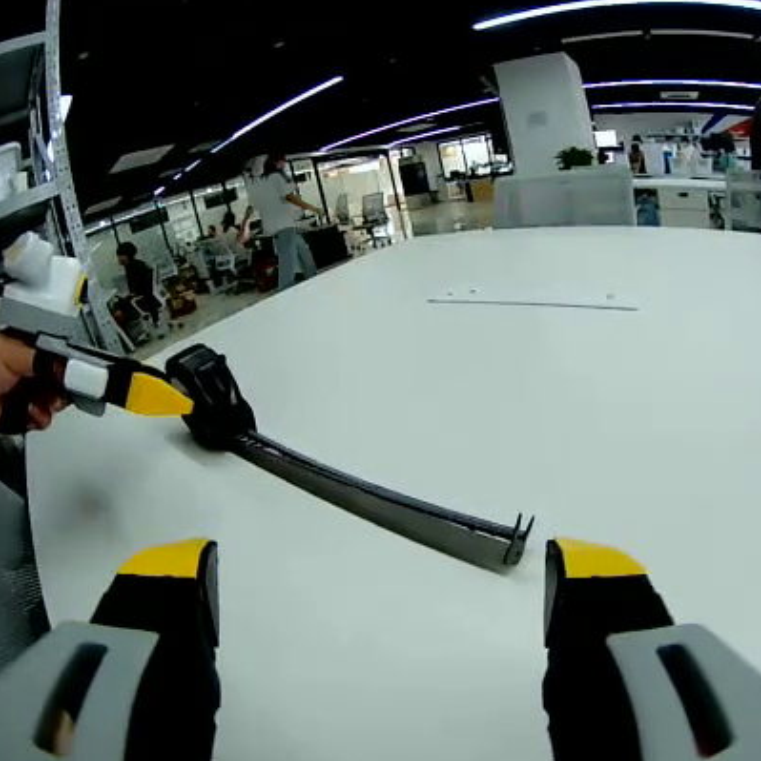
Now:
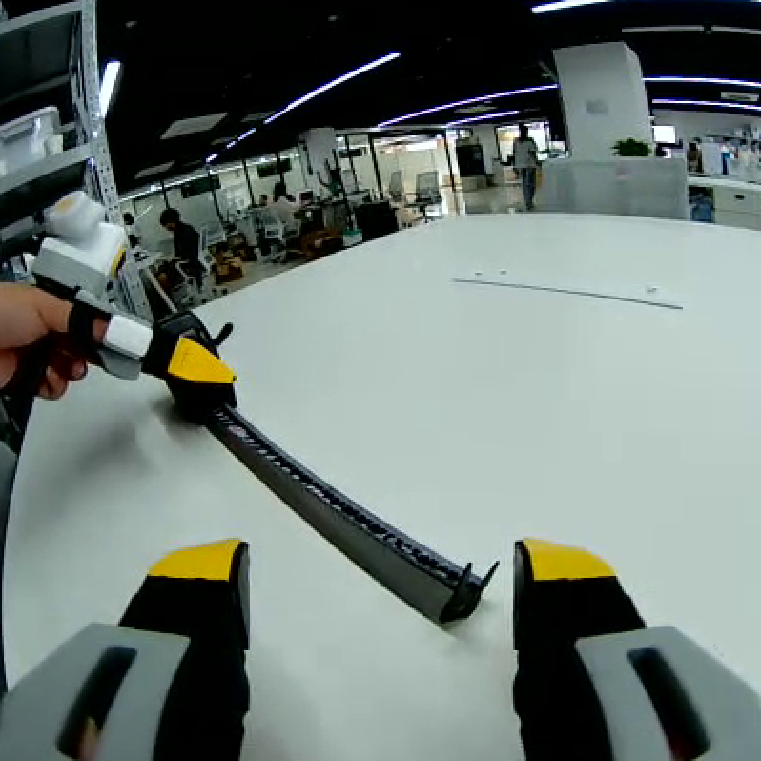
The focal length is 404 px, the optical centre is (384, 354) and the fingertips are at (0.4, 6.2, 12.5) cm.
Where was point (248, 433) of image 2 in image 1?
[281, 453]
